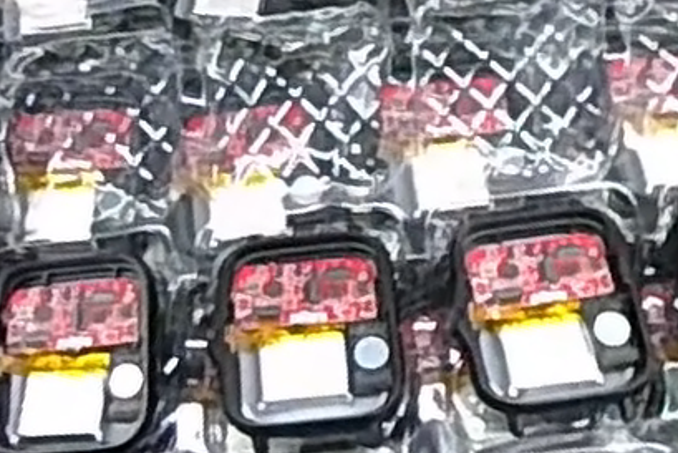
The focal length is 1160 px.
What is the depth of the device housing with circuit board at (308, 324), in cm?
24.7
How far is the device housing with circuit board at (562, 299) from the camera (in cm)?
24.6
